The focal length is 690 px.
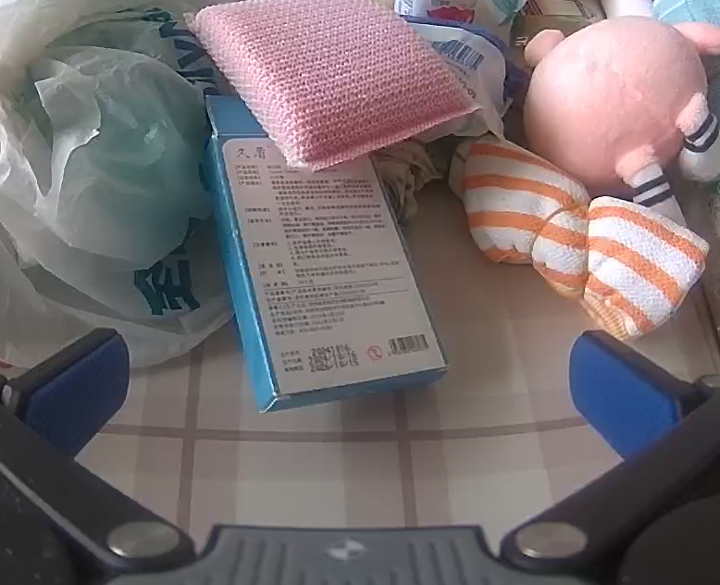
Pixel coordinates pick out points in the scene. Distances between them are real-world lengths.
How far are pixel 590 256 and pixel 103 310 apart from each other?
203 mm

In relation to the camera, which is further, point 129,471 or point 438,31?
point 438,31

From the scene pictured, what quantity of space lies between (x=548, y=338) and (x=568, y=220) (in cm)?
5.4

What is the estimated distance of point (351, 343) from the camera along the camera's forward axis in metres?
0.261

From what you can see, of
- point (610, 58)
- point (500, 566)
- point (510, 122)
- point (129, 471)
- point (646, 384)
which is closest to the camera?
point (500, 566)

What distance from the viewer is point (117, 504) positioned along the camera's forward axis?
6.6 cm

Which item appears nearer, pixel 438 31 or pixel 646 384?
pixel 646 384

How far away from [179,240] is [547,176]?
0.543 feet

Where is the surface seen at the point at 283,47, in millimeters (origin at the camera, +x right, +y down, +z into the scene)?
(-32, -102, 278)

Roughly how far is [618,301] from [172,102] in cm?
20.7

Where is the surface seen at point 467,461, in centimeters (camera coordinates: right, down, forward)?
(4.2, 6.8, 26.9)

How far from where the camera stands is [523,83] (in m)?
0.362

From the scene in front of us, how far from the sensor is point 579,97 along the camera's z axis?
0.313 metres

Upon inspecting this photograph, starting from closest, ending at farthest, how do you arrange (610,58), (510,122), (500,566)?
(500,566) < (610,58) < (510,122)

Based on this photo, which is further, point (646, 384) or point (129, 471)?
point (129, 471)

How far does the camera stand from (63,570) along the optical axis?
0.055m

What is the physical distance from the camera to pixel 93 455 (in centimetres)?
25.7

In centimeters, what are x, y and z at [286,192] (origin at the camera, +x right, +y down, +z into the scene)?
(-3.0, -4.0, 28.1)

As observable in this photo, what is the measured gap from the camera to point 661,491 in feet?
0.224

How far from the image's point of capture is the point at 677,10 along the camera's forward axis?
0.361m

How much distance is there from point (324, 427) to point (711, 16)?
310 mm

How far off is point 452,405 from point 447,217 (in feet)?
0.346

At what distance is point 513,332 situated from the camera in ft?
1.008
